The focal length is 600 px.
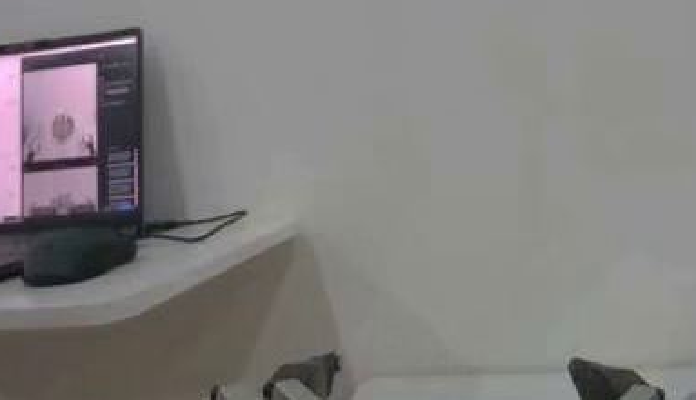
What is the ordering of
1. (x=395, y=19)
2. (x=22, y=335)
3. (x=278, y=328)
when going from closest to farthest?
(x=395, y=19)
(x=278, y=328)
(x=22, y=335)

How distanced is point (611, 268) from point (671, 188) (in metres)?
0.113

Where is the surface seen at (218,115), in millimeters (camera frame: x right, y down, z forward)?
(-158, -105, 789)

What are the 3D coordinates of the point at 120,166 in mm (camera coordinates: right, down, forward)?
(-271, -39, 772)

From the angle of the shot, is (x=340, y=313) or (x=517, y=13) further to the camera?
(x=340, y=313)

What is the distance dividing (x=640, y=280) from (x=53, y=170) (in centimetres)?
72.7

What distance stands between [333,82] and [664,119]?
0.387 metres

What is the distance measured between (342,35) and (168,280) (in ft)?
1.241

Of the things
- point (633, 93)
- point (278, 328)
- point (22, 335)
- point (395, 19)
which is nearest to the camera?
point (633, 93)

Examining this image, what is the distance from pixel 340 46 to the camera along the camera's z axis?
736 mm

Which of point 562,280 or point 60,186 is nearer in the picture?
point 562,280

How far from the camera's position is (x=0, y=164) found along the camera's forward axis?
828mm

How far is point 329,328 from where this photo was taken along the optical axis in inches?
30.10

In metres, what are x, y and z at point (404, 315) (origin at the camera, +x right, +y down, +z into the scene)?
(0.071, 0.143, 0.735)

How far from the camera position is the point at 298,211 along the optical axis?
0.766 metres

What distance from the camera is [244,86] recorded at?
77.6 cm

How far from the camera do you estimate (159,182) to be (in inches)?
32.29

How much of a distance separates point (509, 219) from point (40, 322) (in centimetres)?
47.6

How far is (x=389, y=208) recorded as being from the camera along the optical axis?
73.1 centimetres

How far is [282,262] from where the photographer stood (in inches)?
30.57

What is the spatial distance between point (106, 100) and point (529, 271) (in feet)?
1.832

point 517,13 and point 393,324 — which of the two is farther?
point 393,324

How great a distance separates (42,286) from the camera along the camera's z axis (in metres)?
0.517
